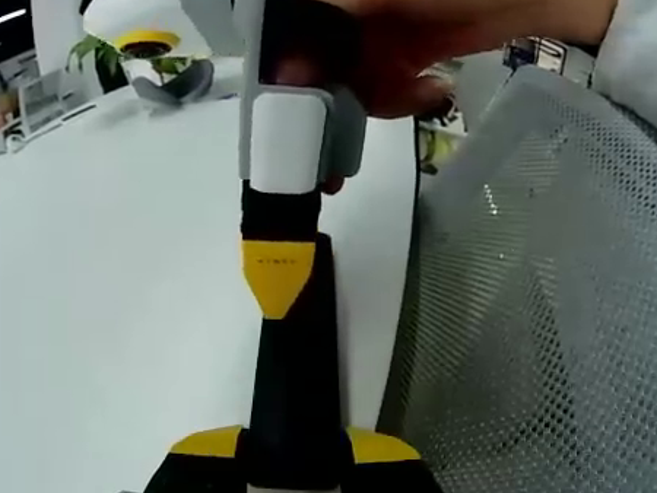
Say how far the long plastic remote control at (289, 381) is from the round white bench at (63, 323). 162 mm
From where this photo was taken, how far away is the round white bench at (63, 323)? 143 mm
Which is closer: the point at (107, 476), the point at (116, 400)? the point at (107, 476)
